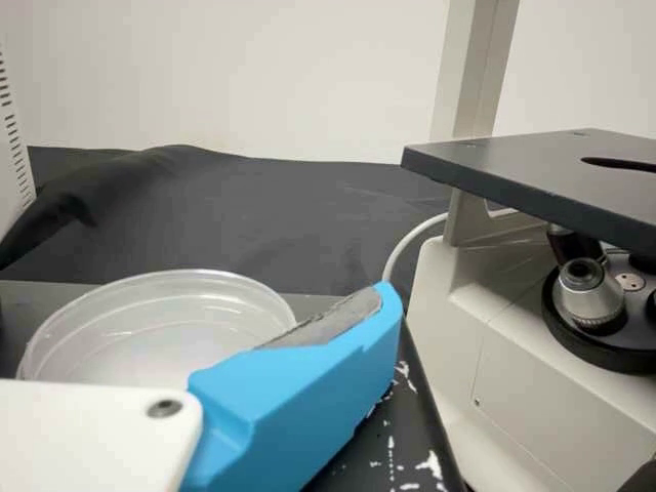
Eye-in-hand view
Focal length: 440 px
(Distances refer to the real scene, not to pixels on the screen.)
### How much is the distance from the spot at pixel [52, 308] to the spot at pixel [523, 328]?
About 25.1 cm.

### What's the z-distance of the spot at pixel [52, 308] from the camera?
About 20.8 cm.

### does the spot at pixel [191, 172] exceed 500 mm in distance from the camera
Yes.

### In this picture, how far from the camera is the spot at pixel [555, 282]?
About 26.3 cm.

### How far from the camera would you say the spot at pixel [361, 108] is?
About 109.9 cm.

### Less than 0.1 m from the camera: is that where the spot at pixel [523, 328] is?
No.

